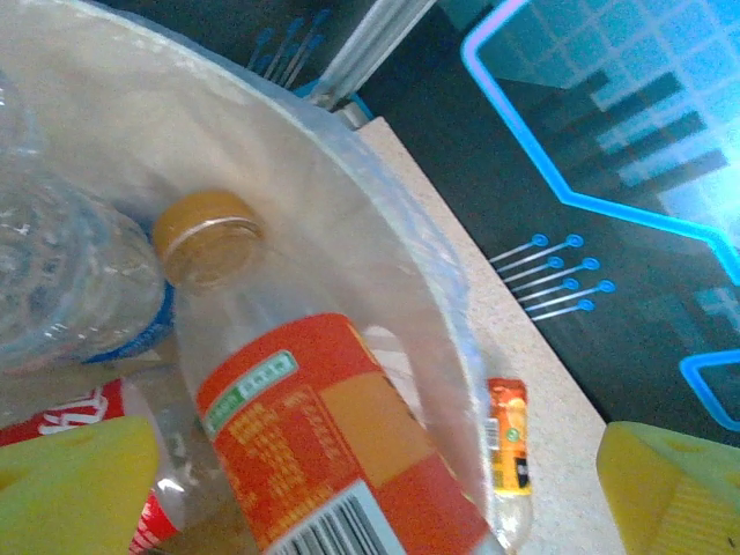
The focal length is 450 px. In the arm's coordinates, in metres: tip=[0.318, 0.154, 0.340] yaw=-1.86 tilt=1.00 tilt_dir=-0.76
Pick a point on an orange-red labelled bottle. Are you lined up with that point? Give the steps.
Orange-red labelled bottle: at (331, 445)
Going straight down, the gripper lands at: (318, 443)
Gap right in the image ≈ 0.003 m
Gap up in the image ≈ 0.000 m
Image right, in the arm's axes = (cos(yaw), sin(yaw)) = (cos(-1.86), sin(-1.86)) = (-0.285, -0.958)
Image up, in the arm's axes = (-sin(yaw), cos(yaw)) = (0.958, -0.285)
Move = gap right * image right + gap up * image up = 0.003 * (-0.285, -0.958) + 0.000 * (0.958, -0.285) = (-0.001, -0.003) m
Goal = tip + move = (0.318, 0.154) + (-0.001, -0.003) = (0.317, 0.151) m
Length of the move = sqrt((-0.001)^2 + (-0.003)^2) = 0.003 m
Lined up (within 0.02 m)? 0.003 < 0.02, so yes
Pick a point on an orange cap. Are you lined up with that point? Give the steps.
Orange cap: at (208, 237)
Going straight down, the gripper lands at: (318, 443)
Gap right in the image ≈ -0.023 m
Gap up in the image ≈ 0.073 m
Image right, in the arm's axes = (cos(yaw), sin(yaw)) = (cos(-1.86), sin(-1.86)) = (-0.285, -0.958)
Image up, in the arm's axes = (-sin(yaw), cos(yaw)) = (0.958, -0.285)
Move = gap right * image right + gap up * image up = -0.023 * (-0.285, -0.958) + 0.073 * (0.958, -0.285) = (0.076, 0.001) m
Goal = tip + move = (0.318, 0.154) + (0.076, 0.001) = (0.394, 0.155) m
Length of the move = sqrt(0.076^2 + 0.001^2) = 0.076 m
Lined up (within 0.02 m)? 0.076 >= 0.02, so no
